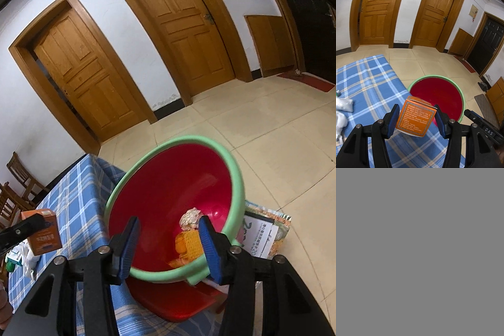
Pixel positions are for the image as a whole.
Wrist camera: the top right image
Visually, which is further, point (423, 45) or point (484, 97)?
point (423, 45)

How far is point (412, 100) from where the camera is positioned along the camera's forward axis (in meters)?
0.098

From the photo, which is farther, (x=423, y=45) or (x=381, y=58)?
(x=423, y=45)

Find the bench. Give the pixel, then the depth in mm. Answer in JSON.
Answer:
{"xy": [366, 80], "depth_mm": 220}

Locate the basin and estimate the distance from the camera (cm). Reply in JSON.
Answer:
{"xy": [462, 95], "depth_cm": 30.7}

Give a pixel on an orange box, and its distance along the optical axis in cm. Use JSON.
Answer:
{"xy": [415, 118], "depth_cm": 9.2}

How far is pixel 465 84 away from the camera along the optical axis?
4.455 feet

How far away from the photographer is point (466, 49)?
216.1cm

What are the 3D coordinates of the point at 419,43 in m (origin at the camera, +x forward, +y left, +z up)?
(1.924, 0.005, 1.065)

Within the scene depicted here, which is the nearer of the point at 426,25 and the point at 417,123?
the point at 417,123

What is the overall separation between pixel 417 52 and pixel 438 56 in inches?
22.04

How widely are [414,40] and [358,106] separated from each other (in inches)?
69.75

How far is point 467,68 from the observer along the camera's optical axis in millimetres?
1927

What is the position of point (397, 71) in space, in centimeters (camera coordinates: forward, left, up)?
(110.3, 32.5, 17.5)

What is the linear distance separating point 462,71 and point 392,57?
62.01 inches

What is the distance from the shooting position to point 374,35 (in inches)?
53.89

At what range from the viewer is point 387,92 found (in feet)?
0.710

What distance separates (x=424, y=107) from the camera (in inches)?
3.69

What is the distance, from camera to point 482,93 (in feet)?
4.494

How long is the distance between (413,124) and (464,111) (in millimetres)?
159
